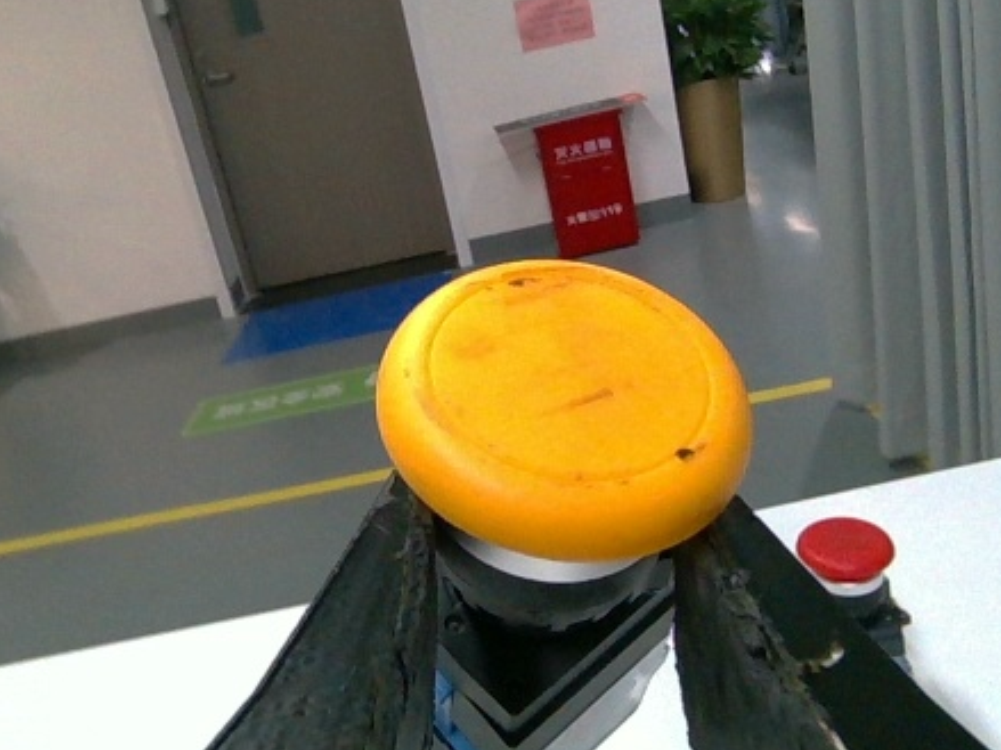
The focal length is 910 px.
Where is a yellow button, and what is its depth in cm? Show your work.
Location: (562, 404)
Opposite edges: (379, 368), (748, 452)
Apparent size = √((748 - 379)² + (452 - 368)²) = 378 px
Physical size ≈ 3.6 cm
Distance = focal length × physical size / apparent size = 910 × 3.6 / 378 = 8.7 cm
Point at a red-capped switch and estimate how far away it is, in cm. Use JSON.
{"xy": [849, 561], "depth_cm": 37.0}
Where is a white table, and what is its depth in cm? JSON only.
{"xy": [997, 575], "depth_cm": 45.2}
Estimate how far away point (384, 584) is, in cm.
7.6
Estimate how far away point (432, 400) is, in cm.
8.4
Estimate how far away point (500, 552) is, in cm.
8.4
